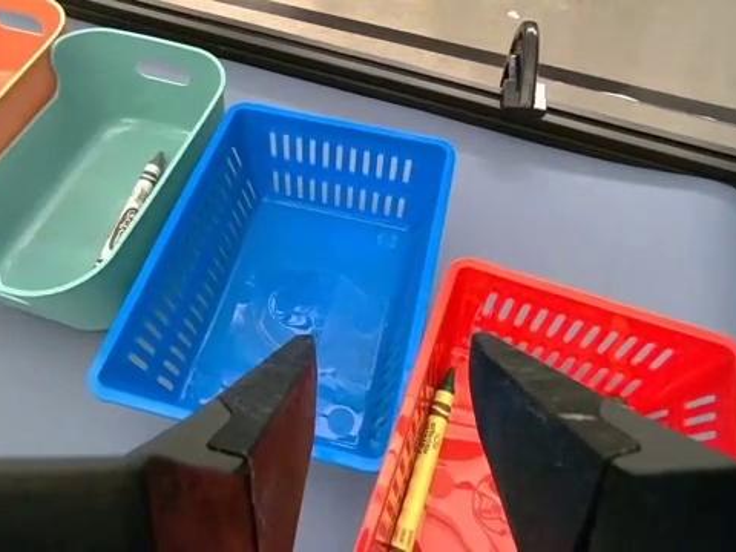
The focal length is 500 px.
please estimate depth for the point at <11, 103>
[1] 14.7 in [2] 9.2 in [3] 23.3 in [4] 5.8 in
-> [2] 9.2 in
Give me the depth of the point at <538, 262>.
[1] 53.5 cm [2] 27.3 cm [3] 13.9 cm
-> [2] 27.3 cm
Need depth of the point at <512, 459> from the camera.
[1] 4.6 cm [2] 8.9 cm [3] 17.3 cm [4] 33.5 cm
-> [2] 8.9 cm
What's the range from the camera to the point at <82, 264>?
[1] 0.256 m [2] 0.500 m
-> [1] 0.256 m
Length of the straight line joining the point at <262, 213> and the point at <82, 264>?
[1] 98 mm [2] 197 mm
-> [1] 98 mm
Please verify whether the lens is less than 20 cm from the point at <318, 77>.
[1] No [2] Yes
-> [1] No
